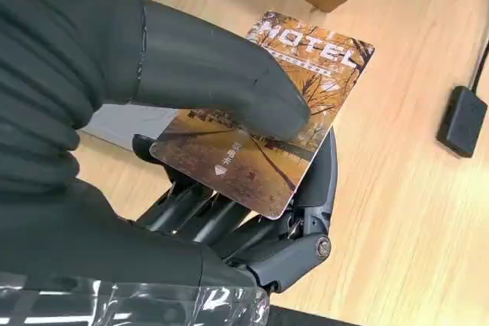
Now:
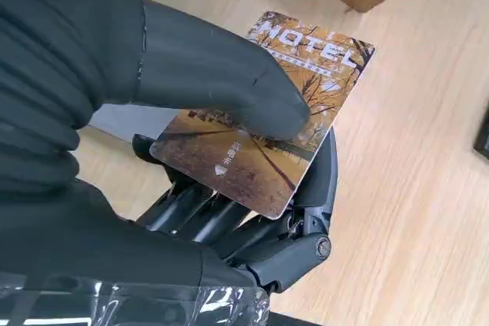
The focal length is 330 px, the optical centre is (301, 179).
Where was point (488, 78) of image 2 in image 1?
[448, 73]
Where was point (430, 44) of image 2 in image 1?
[392, 42]
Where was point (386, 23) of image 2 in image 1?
[350, 22]
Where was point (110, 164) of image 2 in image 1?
[85, 161]
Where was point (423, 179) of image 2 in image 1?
[390, 169]
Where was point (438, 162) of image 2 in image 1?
[403, 153]
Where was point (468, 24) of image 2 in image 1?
[427, 23]
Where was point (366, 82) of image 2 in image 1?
hidden
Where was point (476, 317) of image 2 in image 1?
[444, 298]
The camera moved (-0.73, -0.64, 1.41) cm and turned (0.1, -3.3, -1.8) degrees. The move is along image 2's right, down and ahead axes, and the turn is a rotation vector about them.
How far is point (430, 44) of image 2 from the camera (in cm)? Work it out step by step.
In image 1: (392, 42)
Lens distortion: small
Corrected for the turn = (392, 42) rotated by (-0.1, 3.3, 1.8) degrees = (417, 43)
Shift in x = 417 - 430 = -13 px
Pixels from centre = 417 - 301 = 116 px
Depth = (focal length * move right - pixels from centre * move ahead) / shift = (330 * (-0.73) - 116 * 1.41) / (-13) = (-240.9 - 163.56) / (-13) = -404.46 / (-13) = 31.1 cm
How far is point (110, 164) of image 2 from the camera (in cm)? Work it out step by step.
In image 1: (85, 161)
Lens distortion: small
Corrected for the turn = (85, 161) rotated by (-0.1, 3.3, 1.8) degrees = (112, 156)
Shift in y = 156 - 164 = -8 px, too small to triangulate
Depth by eye ≈ 19.8 cm
